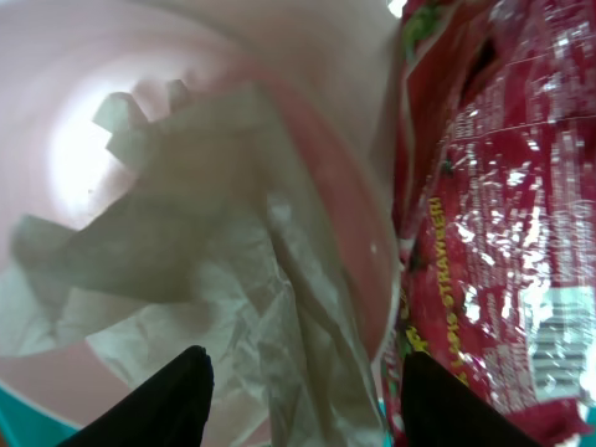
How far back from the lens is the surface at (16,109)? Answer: 0.110 meters
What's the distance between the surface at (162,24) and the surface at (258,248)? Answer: 0.065 meters
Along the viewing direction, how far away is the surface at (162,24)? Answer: 0.107 meters
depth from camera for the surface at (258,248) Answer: 0.100 meters
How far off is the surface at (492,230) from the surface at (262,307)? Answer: 0.061 meters
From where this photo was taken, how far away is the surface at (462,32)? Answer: 0.087 meters
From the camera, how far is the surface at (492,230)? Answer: 0.101 meters
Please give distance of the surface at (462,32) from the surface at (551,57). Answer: 0.020 meters
